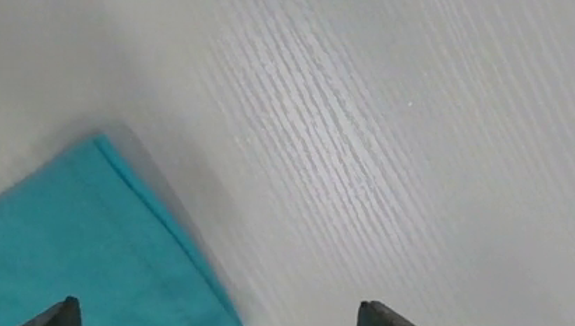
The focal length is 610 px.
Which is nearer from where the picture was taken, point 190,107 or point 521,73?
point 190,107

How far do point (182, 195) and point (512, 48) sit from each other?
0.446 ft

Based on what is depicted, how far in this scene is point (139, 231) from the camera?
0.22 metres

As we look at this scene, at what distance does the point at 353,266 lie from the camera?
241mm

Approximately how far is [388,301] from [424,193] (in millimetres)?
46

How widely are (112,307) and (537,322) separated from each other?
0.18 metres

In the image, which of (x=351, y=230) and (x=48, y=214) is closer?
(x=48, y=214)

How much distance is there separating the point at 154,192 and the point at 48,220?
0.133ft

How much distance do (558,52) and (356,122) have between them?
8.3cm

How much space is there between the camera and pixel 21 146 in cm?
21.0

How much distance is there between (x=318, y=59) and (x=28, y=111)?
0.10 metres

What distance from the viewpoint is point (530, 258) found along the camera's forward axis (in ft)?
0.84

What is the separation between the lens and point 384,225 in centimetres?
24.1

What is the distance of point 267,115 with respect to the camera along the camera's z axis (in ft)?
0.74

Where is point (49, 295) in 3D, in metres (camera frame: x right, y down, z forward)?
(-0.090, 0.050, 0.219)

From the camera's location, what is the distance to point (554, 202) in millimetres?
254

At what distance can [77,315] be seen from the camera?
138 mm

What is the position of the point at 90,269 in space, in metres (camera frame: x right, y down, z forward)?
(-0.075, 0.040, 0.220)

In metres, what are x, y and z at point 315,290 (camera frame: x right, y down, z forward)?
(0.011, 0.051, 0.240)

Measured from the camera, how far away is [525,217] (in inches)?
9.95
